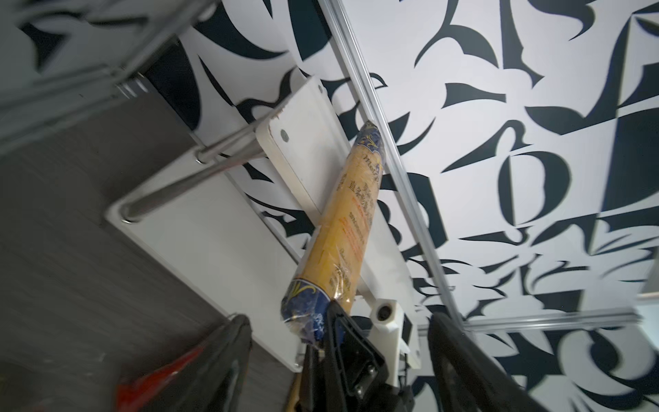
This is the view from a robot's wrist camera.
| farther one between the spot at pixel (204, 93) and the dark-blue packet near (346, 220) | the spot at pixel (204, 93) |
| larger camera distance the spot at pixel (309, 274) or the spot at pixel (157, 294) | the spot at pixel (157, 294) |
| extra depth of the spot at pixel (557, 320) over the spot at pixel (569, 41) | 17.5 in |
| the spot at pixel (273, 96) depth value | 19.2 in |
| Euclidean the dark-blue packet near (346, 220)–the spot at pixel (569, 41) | 18.3 in |
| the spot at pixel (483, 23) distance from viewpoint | 14.6 in |
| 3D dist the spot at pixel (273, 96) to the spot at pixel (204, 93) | 6.1 in |
